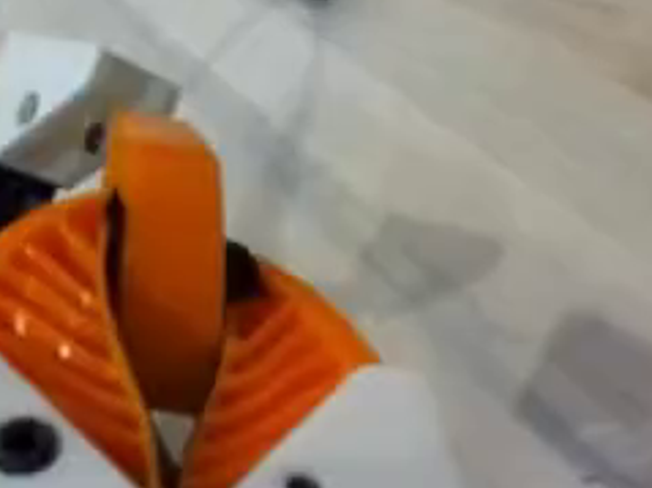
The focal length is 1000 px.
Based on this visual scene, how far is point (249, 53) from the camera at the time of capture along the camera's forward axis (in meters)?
0.511

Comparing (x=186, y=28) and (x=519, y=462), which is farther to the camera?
(x=186, y=28)

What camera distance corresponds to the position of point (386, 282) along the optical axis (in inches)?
16.11

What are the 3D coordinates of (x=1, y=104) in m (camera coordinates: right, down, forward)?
(-0.098, -0.042, 0.290)

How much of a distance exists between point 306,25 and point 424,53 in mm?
78

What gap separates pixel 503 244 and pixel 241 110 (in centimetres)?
17.4

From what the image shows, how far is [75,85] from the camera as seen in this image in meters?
0.267

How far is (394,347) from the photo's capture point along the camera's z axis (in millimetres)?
398

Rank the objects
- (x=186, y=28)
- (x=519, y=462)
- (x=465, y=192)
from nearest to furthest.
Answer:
1. (x=519, y=462)
2. (x=465, y=192)
3. (x=186, y=28)

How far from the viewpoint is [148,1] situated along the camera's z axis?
58.9 cm

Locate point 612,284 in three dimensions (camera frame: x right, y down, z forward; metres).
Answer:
(0.091, 0.013, 0.349)

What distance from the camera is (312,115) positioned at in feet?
1.530

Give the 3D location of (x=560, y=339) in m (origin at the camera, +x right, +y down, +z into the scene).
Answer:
(0.076, 0.031, 0.355)

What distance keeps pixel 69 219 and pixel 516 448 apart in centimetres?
21.9

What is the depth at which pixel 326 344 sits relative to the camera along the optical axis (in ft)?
0.562

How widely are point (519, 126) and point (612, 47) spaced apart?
4.2 centimetres

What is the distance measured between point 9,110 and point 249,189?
204 mm

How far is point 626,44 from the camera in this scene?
0.372 m

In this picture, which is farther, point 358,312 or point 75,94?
point 358,312

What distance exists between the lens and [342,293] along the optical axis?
0.423 m

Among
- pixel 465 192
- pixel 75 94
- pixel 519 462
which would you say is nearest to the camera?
pixel 75 94

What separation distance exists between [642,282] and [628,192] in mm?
32
